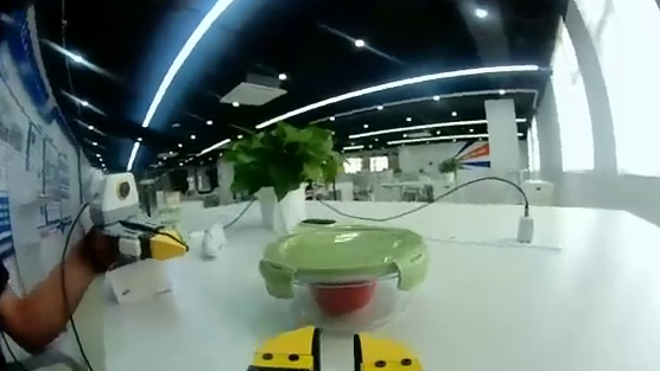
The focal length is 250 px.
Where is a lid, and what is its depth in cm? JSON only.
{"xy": [341, 261], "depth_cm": 21.1}
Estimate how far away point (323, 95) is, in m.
4.56
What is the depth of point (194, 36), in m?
1.86
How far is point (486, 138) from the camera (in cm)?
516.8
